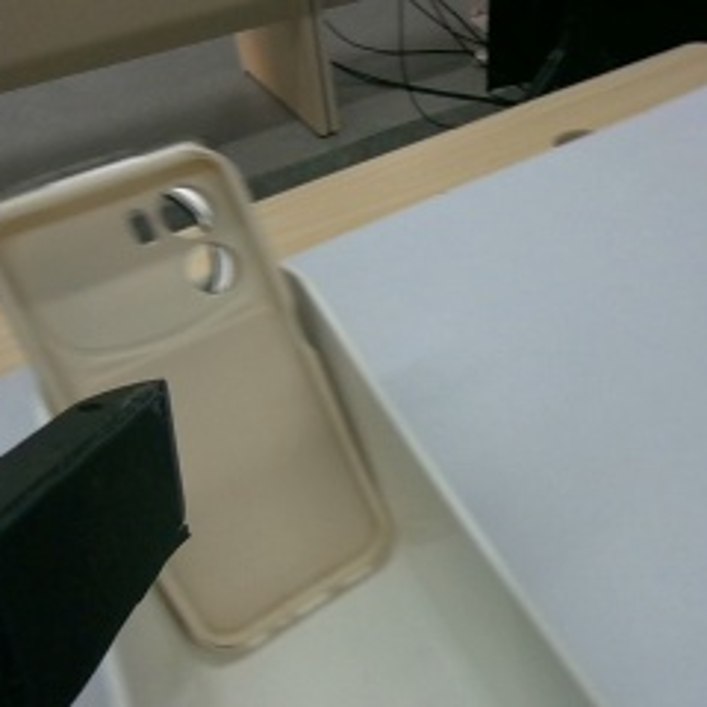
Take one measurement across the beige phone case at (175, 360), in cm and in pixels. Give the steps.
Actual span ≈ 17.7 cm
Opposite edges: (85, 171), (297, 615)
Apparent span = √((297 − 85)² + (615 − 171)²) = 492 px
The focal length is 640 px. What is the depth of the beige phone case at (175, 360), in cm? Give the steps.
Depth = focal length × actual span ÷ apparent span = 640 × 17.7 ÷ 492 = 23.0 cm
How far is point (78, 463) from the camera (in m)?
0.07
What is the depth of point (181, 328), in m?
0.23
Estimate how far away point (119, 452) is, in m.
0.08
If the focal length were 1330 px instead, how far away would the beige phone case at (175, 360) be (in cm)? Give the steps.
Depth = focal length × actual span ÷ apparent span = 1330 × 17.7 ÷ 492 = 47.8 cm
